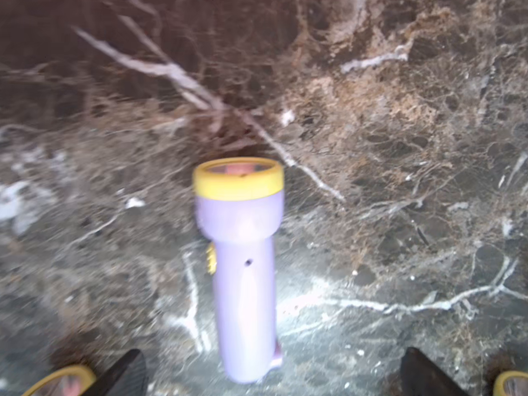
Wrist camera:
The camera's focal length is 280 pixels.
How far does the TCP still need to travel forward to reach the level of the lilac flashlight at (237,184)? I need it in m. A rough figure will do.
Answer:
0.05 m more.
I need to point straight at the lilac flashlight at (237,184). How much left/right, how much up/down? I need it in m. A rough figure will do.
Answer:
Move 0.02 m to the left and 0.04 m up.
